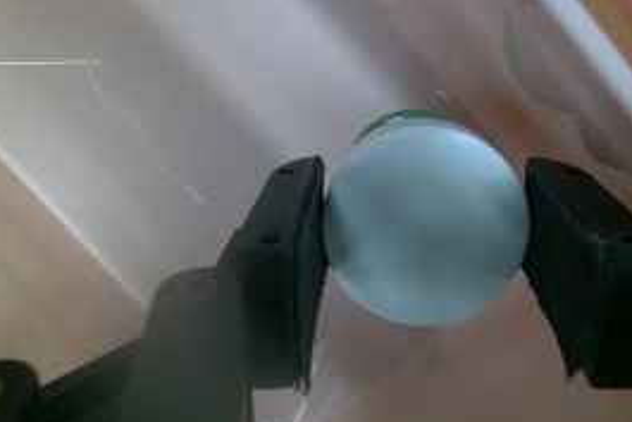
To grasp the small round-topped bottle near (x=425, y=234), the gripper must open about 3.5 centimeters.
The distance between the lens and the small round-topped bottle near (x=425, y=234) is 8.8 centimeters.
